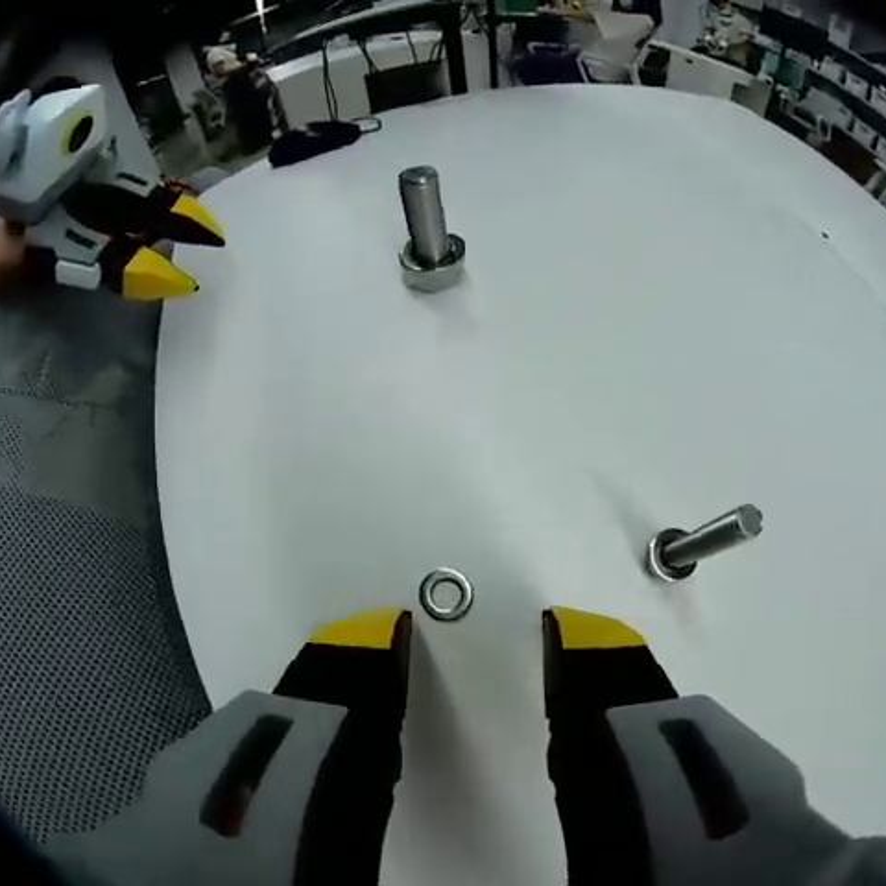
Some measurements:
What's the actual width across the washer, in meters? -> About 0.020m.
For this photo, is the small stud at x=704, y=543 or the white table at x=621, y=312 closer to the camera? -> The small stud.
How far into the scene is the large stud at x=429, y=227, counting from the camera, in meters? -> About 0.170m.
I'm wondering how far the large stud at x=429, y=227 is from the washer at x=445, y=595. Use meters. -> About 0.165m.
